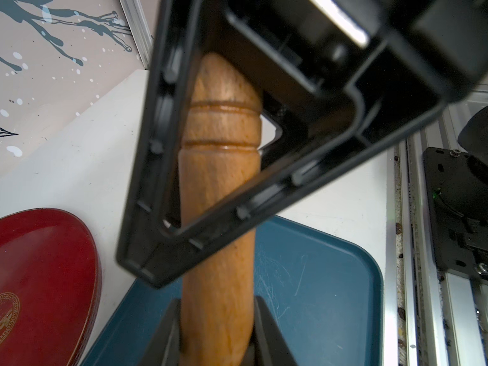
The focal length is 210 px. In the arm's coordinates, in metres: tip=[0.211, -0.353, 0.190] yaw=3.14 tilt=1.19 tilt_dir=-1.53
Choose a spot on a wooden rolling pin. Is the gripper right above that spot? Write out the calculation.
Wooden rolling pin: pixel (219, 183)
Going straight down, the gripper lands at: (221, 304)
Error right in the picture ≈ 0.008 m
Error up in the picture ≈ 0.015 m
Picture right, in the arm's axes = (cos(yaw), sin(yaw)) = (cos(3.14), sin(3.14)) = (-1.000, 0.002)
Picture up, in the arm's axes = (-sin(yaw), cos(yaw)) = (-0.002, -1.000)
Move = error right × picture right + error up × picture up = 0.008 × (-1.000, 0.002) + 0.015 × (-0.002, -1.000) = (-0.008, -0.015) m
Goal = tip + move = (0.211, -0.353) + (-0.008, -0.015) = (0.203, -0.368) m
Length of the move = √((-0.008)² + (-0.015)²) = 0.017 m
Lined up (within 0.02 m)? 0.017 < 0.02, so yes
